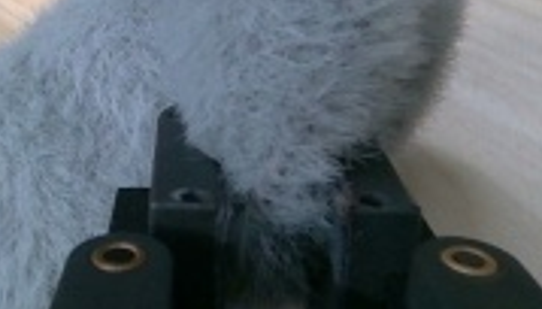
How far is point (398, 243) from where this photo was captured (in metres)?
0.078

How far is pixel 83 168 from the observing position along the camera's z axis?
102 millimetres

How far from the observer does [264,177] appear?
8.7 centimetres

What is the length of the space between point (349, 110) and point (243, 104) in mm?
14

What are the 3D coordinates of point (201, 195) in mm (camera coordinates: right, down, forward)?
(-8, 5, 79)

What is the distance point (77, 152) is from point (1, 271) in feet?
0.071

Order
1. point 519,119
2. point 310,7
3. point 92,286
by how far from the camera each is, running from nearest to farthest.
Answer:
point 92,286, point 310,7, point 519,119

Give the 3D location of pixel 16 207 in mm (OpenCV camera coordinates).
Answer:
(-41, 9, 104)

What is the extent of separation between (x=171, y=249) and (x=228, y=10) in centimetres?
3.6

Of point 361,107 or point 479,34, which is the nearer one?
point 361,107

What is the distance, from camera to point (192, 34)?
0.095 meters

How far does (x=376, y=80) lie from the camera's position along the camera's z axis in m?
0.089

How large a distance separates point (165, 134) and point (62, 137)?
0.025 meters

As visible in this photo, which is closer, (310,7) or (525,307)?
(525,307)

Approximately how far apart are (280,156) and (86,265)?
0.099 feet

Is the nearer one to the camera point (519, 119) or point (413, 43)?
point (413, 43)

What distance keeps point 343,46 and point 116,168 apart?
0.127 feet

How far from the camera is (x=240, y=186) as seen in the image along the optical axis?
3.45 inches

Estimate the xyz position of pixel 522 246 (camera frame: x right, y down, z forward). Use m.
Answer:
(0.058, 0.021, 0.164)

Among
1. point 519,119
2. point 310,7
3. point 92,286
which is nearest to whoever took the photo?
point 92,286

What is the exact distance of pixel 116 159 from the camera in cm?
10.0

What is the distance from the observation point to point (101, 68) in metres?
0.108

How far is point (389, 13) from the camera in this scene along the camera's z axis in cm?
8.8
